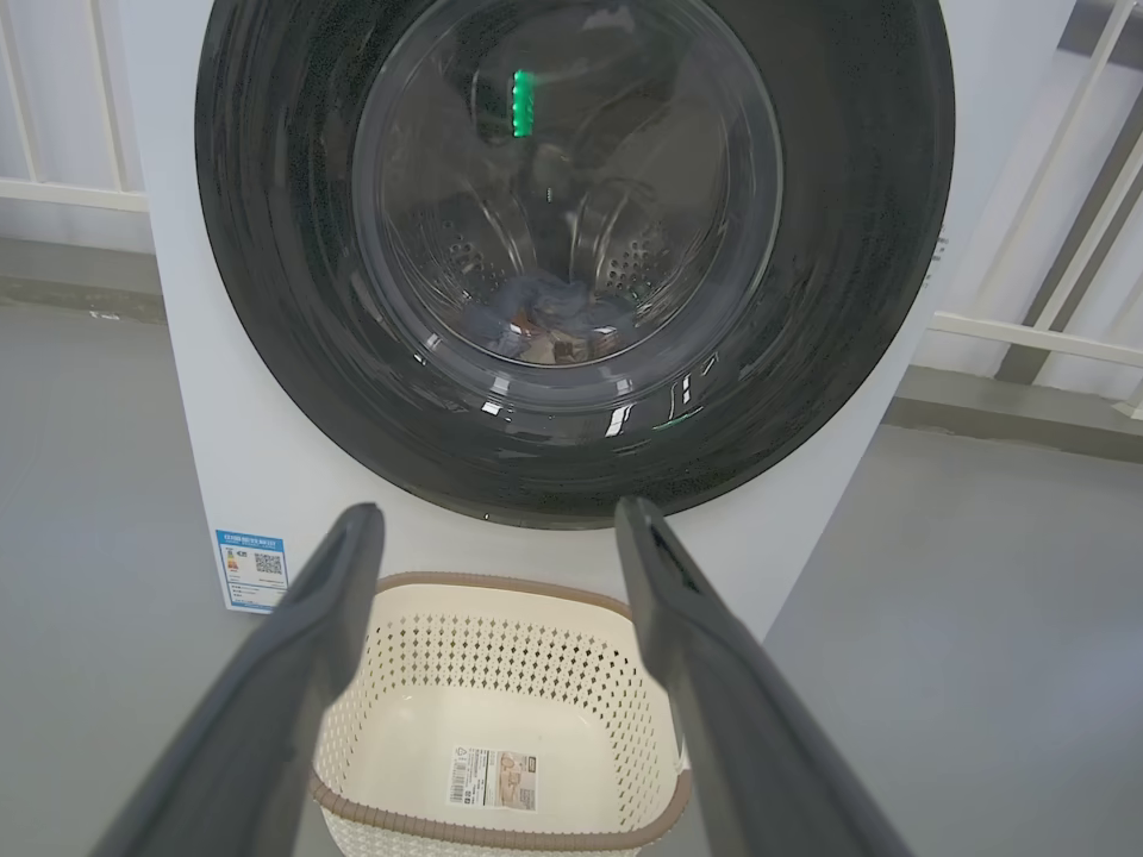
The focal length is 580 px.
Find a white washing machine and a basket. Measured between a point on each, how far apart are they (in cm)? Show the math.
White washing machine: at (547, 221), depth ~ 42.8 cm
Basket: at (499, 754), depth ~ 52.6 cm
Gap in the image plane ~ 45.0 cm
Depth gap = 52.6 - 42.8 = 9.8 cm
Distance = sqrt(gap in the image plane**2 + depth gap**2) = sqrt(45.0**2 + 9.8**2) = 46.1 cm
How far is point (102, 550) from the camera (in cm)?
67.6
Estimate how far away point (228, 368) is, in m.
0.463
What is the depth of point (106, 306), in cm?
112.7
